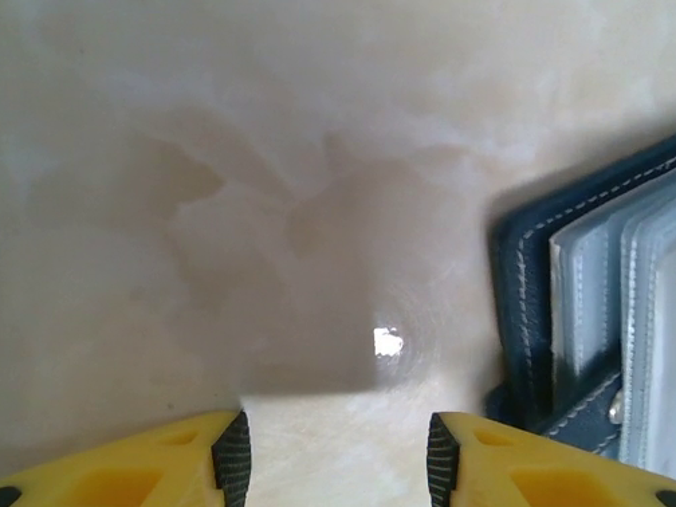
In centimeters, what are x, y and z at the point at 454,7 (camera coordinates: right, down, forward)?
(1.8, -3.7, 7.9)

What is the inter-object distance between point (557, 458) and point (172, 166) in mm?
66

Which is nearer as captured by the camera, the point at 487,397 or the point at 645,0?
the point at 645,0

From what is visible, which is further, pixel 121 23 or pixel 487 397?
pixel 487 397

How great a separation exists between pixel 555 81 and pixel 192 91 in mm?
63

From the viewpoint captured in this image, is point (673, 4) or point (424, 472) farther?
point (424, 472)

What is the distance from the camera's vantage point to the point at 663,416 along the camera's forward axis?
4.19 inches

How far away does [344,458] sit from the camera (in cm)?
10.5

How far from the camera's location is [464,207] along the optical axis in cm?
9.4

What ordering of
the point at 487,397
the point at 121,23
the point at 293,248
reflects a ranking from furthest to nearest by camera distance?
the point at 487,397, the point at 293,248, the point at 121,23

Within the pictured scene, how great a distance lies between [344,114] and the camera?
7.9cm

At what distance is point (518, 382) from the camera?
0.357 ft

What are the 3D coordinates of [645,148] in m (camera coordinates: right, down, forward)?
(0.063, -0.022, 0.107)

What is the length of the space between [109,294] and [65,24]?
0.116 ft

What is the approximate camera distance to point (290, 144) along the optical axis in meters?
0.077

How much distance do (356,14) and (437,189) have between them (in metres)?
0.032

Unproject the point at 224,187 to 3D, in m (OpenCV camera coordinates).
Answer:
(-0.016, -0.010, 0.075)

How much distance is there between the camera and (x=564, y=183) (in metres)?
0.102

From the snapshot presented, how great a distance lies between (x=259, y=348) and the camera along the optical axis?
0.088m

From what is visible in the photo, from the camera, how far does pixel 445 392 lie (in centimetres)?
11.0

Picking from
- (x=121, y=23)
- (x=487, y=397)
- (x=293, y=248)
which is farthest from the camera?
(x=487, y=397)

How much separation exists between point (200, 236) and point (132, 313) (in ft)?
0.049

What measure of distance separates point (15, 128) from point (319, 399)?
0.212 ft
